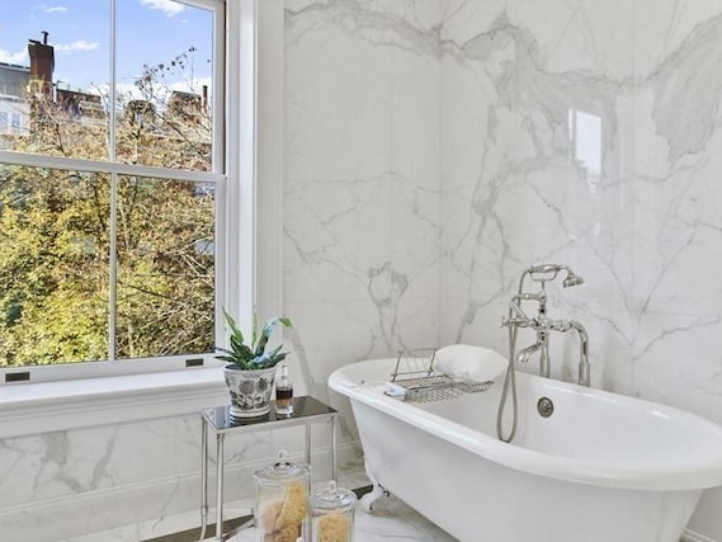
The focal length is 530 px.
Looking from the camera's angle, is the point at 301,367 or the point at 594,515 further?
the point at 301,367

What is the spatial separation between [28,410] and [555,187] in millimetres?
2171

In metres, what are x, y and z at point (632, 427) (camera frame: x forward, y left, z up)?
(1.65, -0.87, -0.50)

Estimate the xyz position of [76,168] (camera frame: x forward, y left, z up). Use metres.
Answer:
(2.14, 1.14, 0.41)

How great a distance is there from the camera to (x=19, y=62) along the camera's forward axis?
2086 mm

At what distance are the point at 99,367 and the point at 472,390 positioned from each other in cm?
153

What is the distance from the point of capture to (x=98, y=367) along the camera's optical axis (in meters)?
2.18

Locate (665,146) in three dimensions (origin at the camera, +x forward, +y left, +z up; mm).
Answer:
(1793, -1056, 431)

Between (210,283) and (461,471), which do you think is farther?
(210,283)

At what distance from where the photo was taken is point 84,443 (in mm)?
1981

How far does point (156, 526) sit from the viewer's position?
6.71ft

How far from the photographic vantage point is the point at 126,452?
6.72 feet

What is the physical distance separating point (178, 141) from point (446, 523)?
74.7 inches

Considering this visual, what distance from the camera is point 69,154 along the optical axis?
7.07ft

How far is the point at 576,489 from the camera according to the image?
1247 mm

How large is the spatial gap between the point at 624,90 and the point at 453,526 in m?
1.64

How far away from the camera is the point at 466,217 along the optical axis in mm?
2653

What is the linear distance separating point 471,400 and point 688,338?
0.84 metres

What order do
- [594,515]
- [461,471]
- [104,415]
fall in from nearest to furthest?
[594,515] < [461,471] < [104,415]

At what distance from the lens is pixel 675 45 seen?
1.76 meters

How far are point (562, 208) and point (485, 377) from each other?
0.77 metres

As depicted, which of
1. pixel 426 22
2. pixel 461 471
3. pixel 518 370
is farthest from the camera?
pixel 426 22

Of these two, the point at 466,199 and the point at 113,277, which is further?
the point at 466,199
